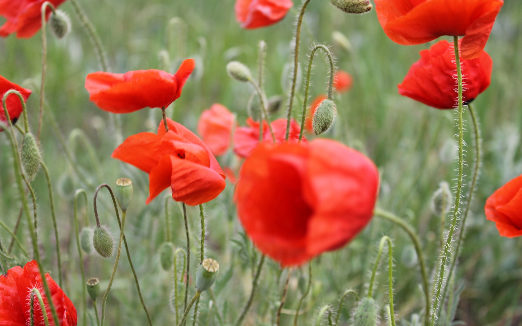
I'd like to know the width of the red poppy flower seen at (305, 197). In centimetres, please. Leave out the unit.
5.5
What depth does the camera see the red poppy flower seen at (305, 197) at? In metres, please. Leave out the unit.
0.251
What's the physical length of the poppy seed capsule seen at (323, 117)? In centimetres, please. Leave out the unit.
2.0
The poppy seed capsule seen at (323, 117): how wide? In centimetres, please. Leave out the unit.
1.1
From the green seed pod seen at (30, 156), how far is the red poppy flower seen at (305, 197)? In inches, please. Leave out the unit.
6.4
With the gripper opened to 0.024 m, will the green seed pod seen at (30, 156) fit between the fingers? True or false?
True.
